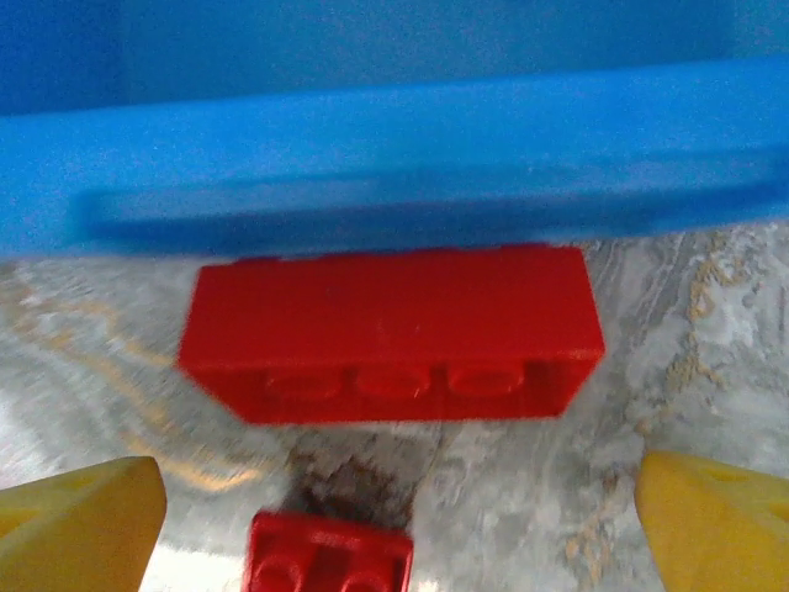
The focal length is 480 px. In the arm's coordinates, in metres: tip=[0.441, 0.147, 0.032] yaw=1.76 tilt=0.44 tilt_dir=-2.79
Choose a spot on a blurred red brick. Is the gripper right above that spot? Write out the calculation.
Blurred red brick: pixel (388, 333)
Going straight down, the gripper lands at: (405, 454)
Error right in the image ≈ 0.001 m
Error up in the image ≈ 0.029 m
Image right, in the arm's axes = (cos(yaw), sin(yaw)) = (cos(1.76), sin(1.76)) = (-0.188, 0.982)
Image up, in the arm's axes = (-sin(yaw), cos(yaw)) = (-0.982, -0.188)
Move = error right * image right + error up * image up = 0.001 * (-0.188, 0.982) + 0.029 * (-0.982, -0.188) = (-0.029, -0.004) m
New position = tip + move = (0.441, 0.147) + (-0.029, -0.004) = (0.412, 0.143) m
Distance to move = sqrt((-0.029)^2 + (-0.004)^2) = 0.029 m
Lined up (within 0.02 m)? 0.029 >= 0.02, so no
